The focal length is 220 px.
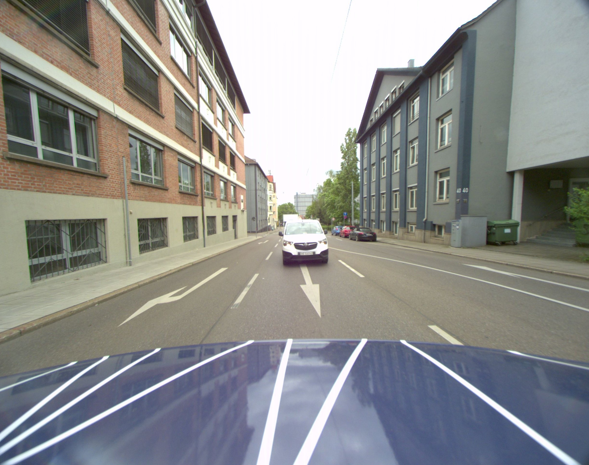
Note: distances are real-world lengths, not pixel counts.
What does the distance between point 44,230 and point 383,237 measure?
25.0 m

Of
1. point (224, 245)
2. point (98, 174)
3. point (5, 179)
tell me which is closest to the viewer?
point (5, 179)

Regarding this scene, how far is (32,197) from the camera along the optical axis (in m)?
5.41

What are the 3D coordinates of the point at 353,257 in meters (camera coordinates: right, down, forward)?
(2.79, 1.22, 10.65)

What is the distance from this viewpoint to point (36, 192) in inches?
217

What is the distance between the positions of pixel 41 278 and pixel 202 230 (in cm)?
1009

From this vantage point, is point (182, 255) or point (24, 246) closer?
point (24, 246)

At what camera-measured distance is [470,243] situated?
13032 millimetres

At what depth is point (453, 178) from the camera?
14269 mm

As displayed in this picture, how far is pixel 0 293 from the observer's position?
4.70 meters

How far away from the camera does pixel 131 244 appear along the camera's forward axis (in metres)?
8.80

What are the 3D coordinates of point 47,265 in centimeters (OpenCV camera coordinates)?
(-672, 88, 586)

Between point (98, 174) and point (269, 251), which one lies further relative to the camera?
point (269, 251)

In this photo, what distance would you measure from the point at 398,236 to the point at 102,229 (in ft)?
69.4

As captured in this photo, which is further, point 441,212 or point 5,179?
point 441,212

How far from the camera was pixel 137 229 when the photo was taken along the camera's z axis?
30.6 feet

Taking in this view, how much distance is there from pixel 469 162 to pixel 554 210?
6179 mm

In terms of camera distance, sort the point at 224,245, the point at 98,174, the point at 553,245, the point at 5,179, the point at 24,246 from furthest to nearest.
the point at 224,245 > the point at 553,245 > the point at 98,174 > the point at 24,246 > the point at 5,179

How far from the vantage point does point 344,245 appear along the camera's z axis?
17183mm

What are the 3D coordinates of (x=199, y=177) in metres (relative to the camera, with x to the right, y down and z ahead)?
(-6.85, -3.94, 15.68)

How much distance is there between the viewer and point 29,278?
17.7ft

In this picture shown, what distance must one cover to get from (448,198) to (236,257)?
16158 mm

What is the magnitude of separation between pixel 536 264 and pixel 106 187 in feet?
53.1
